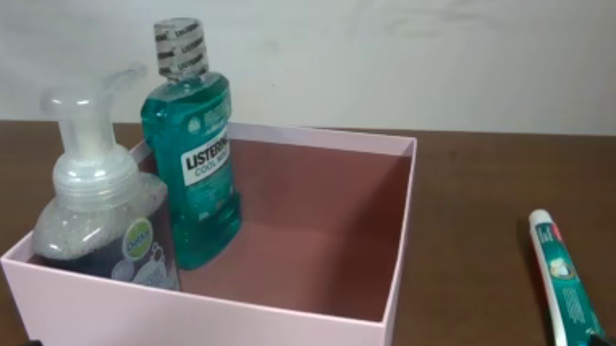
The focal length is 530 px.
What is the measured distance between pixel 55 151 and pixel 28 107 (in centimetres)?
11.9

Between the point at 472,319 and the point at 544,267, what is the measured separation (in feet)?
0.23

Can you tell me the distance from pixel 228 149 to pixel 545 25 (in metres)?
0.38

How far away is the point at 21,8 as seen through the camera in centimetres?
59.7

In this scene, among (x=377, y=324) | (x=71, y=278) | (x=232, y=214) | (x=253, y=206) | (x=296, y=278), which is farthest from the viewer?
(x=253, y=206)

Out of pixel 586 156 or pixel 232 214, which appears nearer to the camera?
pixel 232 214

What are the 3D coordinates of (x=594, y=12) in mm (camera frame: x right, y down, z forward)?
(299, -168, 547)

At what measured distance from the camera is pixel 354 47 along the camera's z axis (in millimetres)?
587

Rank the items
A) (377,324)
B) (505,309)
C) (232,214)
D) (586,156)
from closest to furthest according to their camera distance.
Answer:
(377,324)
(505,309)
(232,214)
(586,156)

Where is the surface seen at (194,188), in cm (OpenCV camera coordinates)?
(-7.8, 1.1, 36.3)

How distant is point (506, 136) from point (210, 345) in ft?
1.55

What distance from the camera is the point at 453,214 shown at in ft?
1.52

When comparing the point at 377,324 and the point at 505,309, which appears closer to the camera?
the point at 377,324

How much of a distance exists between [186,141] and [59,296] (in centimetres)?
12.9

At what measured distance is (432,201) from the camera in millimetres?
483

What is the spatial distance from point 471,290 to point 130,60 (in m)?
0.46

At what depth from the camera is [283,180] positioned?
0.42 meters

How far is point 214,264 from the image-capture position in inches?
15.72

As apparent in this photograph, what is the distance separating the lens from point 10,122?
65.9 centimetres

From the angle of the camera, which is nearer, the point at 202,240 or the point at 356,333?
the point at 356,333

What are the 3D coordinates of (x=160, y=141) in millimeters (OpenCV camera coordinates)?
(-96, -20, 340)

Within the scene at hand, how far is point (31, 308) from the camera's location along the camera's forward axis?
0.26m

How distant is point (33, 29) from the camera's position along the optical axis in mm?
608
